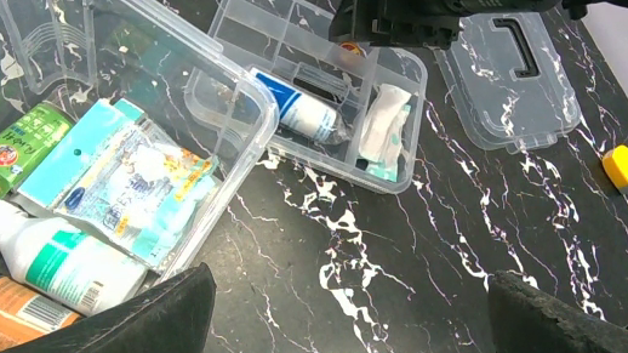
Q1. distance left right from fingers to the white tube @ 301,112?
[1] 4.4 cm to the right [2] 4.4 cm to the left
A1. 2

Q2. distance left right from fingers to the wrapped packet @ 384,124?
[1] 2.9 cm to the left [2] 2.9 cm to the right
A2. 2

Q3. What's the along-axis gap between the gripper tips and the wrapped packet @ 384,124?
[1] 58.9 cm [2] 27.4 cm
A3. 2

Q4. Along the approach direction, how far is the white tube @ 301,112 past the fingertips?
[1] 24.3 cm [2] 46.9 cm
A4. 1

